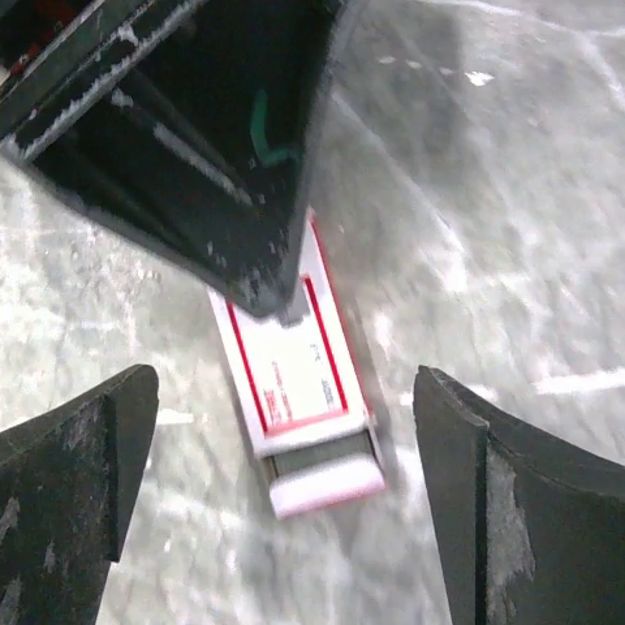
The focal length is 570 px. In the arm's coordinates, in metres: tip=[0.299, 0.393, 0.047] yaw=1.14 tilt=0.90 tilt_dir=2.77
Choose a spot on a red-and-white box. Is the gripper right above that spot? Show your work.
Red-and-white box: pixel (297, 380)
Going straight down, the gripper lands at: (292, 373)
Gap right in the picture: about 0.001 m
Gap up in the picture: about -0.002 m
Picture right, in the arm's axes = (cos(yaw), sin(yaw)) = (cos(1.14), sin(1.14)) = (0.418, 0.909)
Picture up, in the arm's axes = (-sin(yaw), cos(yaw)) = (-0.909, 0.418)
Move = gap right * picture right + gap up * picture up = 0.001 * (0.418, 0.909) + (-0.002) * (-0.909, 0.418) = (0.002, 0.000) m
Target = tip + move = (0.299, 0.393) + (0.002, 0.000) = (0.301, 0.393) m
Distance to move = sqrt(0.002^2 + 0.000^2) = 0.002 m
Lined up (within 0.02 m)? 0.002 < 0.02, so yes
